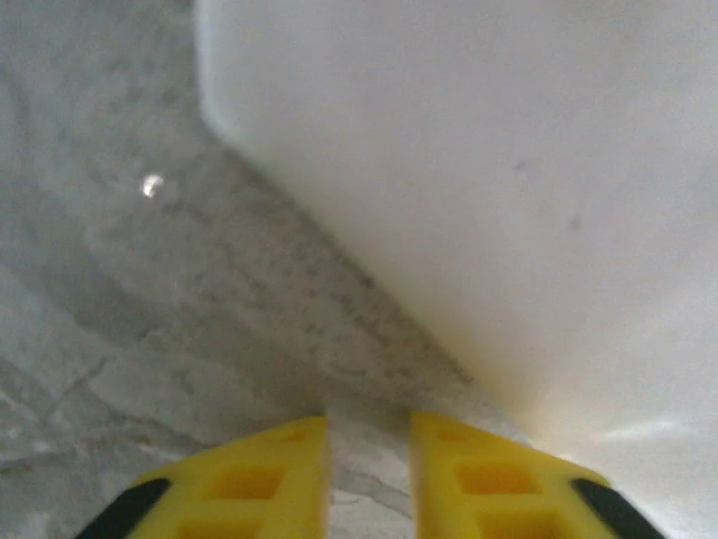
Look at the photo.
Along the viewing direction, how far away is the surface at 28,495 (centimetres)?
9.6 centimetres

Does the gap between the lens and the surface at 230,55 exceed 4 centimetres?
yes

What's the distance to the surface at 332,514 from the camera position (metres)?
0.106 metres

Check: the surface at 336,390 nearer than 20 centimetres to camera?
yes

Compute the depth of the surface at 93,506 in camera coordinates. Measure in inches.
3.9 inches

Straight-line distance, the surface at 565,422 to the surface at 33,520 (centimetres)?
12.2 centimetres

